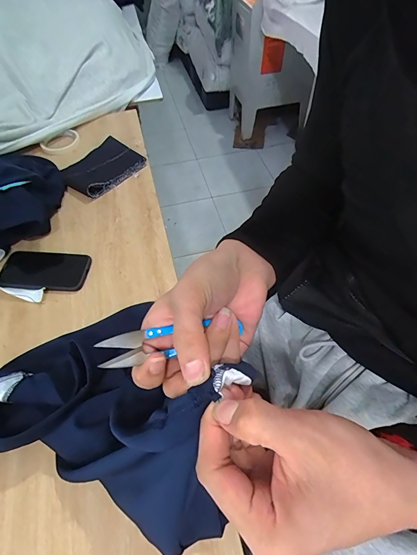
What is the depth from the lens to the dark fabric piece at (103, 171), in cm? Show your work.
Opposite edges: (73, 189), (131, 148)
Physical size parallel to the image plane ≈ 16.0 cm
Apparent size = √((131 - 73)² + (189 - 148)²) = 71 px
Focal length ≈ 320 px
Distance = focal length · physical size / apparent size = 320 · 16.0 / 71 = 72.1 cm
